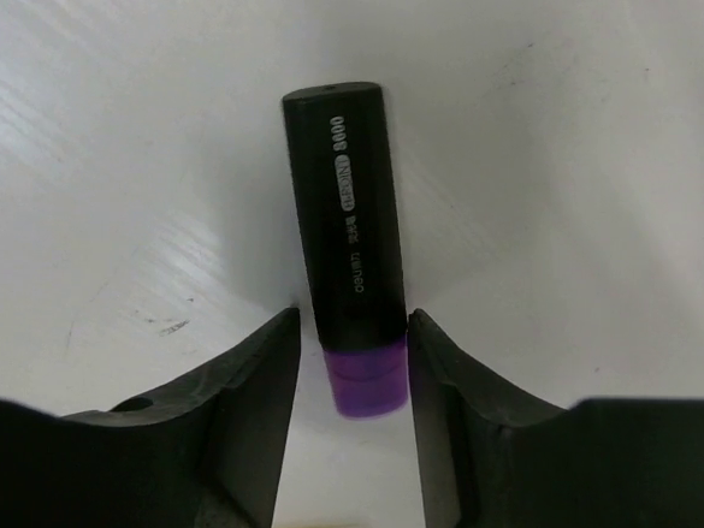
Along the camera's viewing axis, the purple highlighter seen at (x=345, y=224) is 117 mm out.
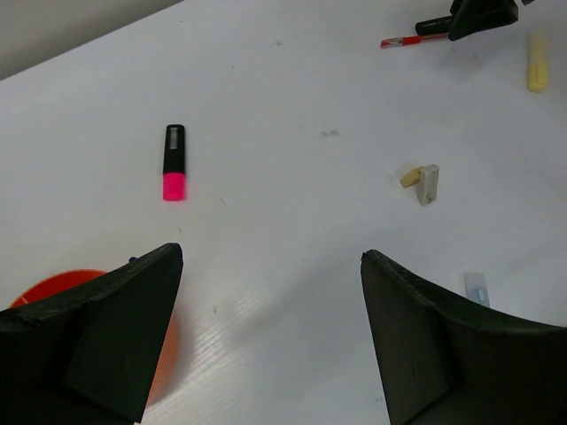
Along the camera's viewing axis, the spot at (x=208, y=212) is 439 mm out.
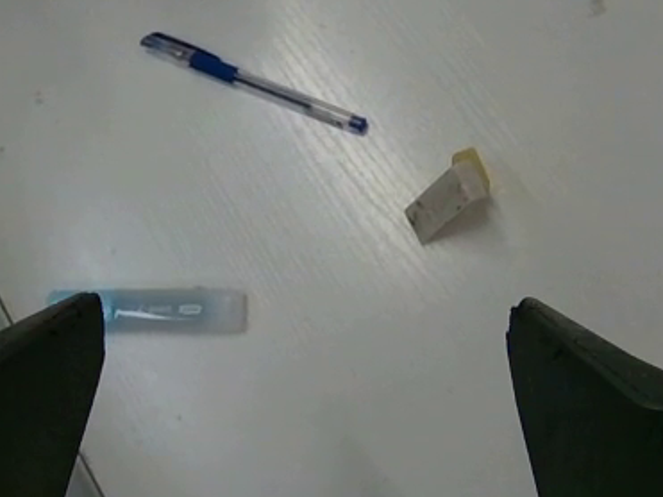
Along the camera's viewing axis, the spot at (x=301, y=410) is 383 mm out.
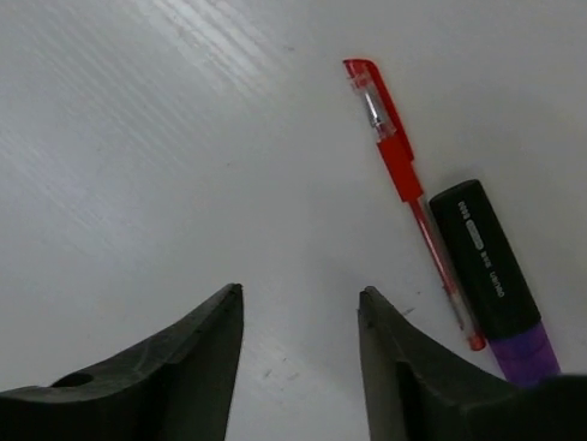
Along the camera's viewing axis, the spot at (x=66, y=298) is 242 mm out.
